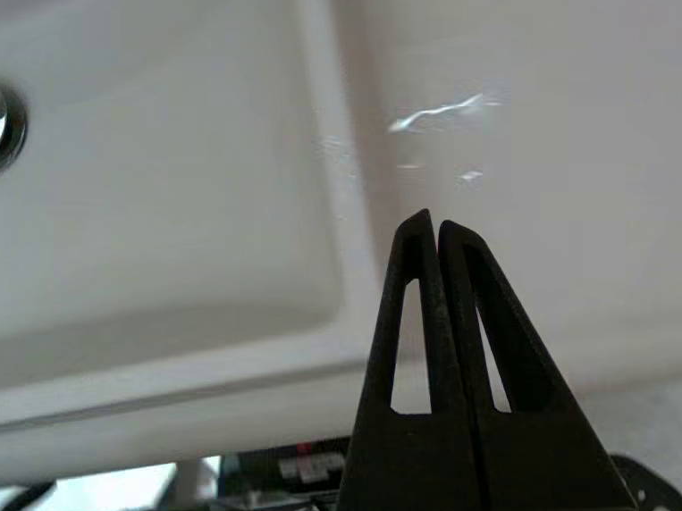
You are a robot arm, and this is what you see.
The depth at the surface at (671,220) is 10 inches.
The distance of the surface at (593,203) from the surface at (644,177) is about 1 inch.
The surface at (644,177) appears at a camera distance of 10 inches.
